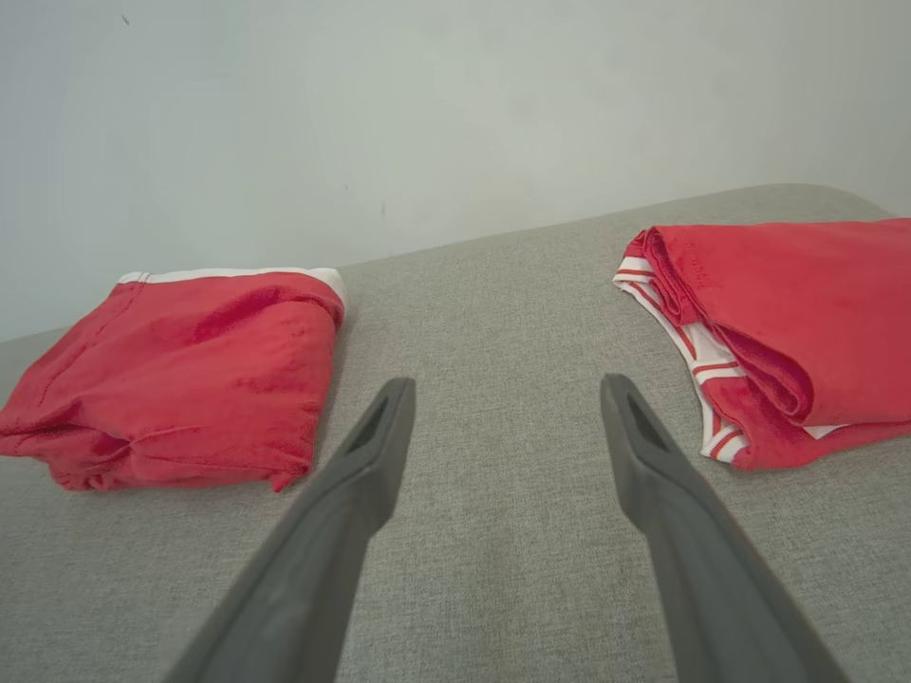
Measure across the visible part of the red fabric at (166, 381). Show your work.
Actual span: about 16.2 cm
Edge pixels: (20, 381), (329, 382)
Span in pixels = sqrt((329 - 20)^2 + (382 - 381)^2) = 309 px
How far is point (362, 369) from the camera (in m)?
0.29
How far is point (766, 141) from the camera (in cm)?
55.8
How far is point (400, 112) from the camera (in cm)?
51.4
